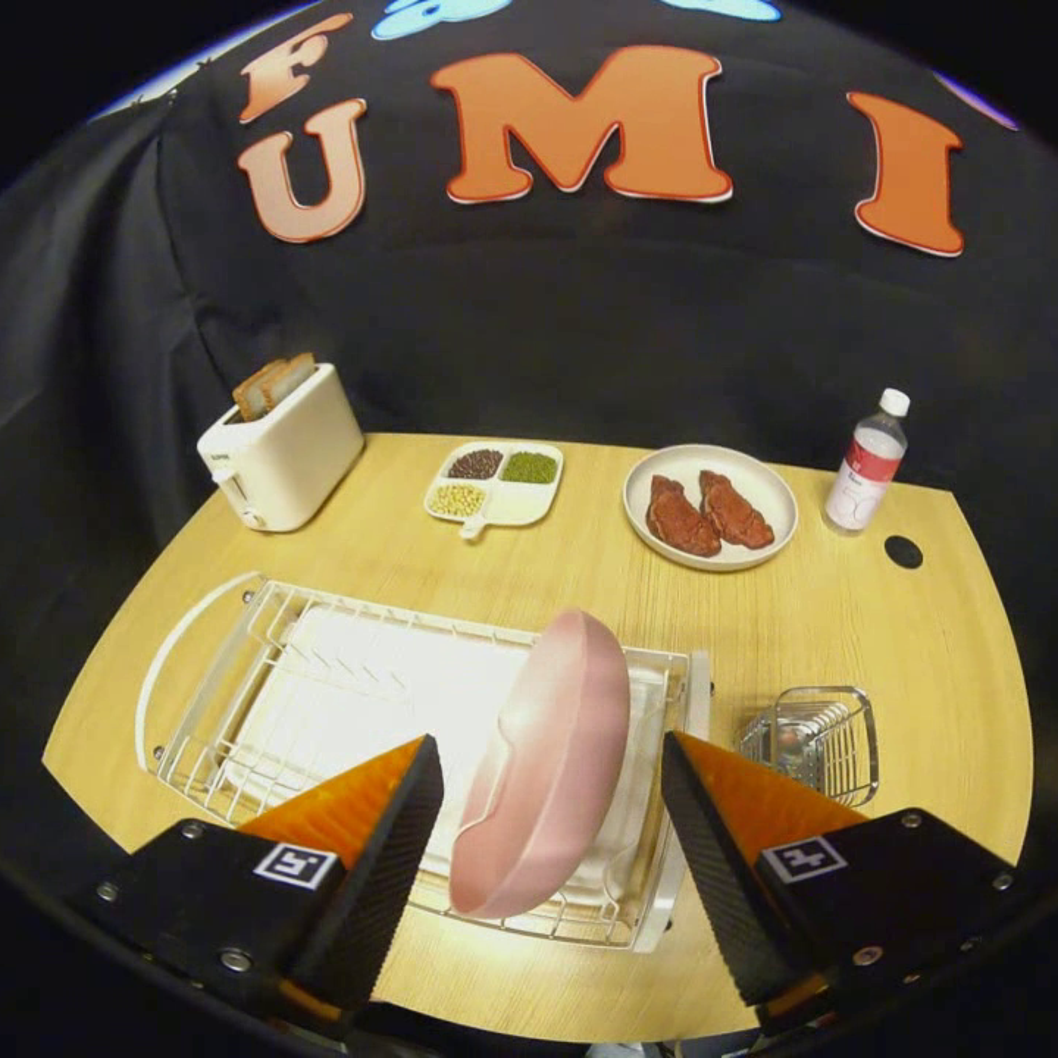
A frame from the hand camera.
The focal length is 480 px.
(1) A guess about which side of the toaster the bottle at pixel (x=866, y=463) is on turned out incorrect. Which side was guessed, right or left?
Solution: left
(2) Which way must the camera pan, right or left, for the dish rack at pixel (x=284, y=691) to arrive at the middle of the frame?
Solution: left
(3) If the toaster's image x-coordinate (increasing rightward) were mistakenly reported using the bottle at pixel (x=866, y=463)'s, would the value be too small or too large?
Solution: too large
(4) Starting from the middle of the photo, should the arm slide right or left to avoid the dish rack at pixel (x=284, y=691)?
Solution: right
